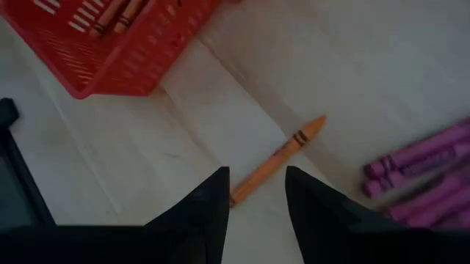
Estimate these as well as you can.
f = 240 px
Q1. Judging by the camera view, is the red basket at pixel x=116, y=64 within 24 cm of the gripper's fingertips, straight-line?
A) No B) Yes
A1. B) Yes

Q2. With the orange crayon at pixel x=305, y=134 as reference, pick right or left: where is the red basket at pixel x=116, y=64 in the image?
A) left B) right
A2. A) left

